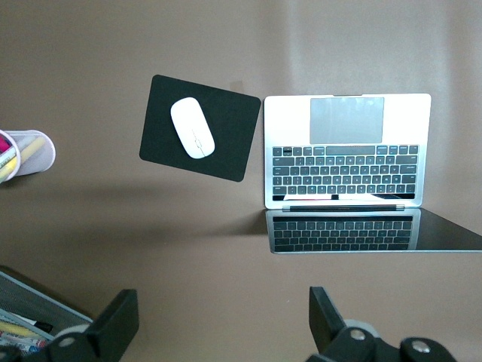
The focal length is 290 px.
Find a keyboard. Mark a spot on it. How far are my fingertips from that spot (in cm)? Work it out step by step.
Where the fingertips would meet: pixel (225, 294), depth ≈ 16.4 cm
Keyboard: pixel (382, 169), depth ≈ 54.7 cm
Forward = object depth − fingertip depth = 54.7 − 16.4 = 38.3 cm
Right of the fingertips ≈ 27.2 cm
Down from the fingertips ≈ -9.0 cm
Total distance = √(forward² + right² + down²) = √(38.3² + 27.2² + (-9.0)²) = 47.8 cm
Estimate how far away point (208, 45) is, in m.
0.523
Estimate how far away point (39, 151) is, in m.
0.530
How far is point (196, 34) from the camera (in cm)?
52.0
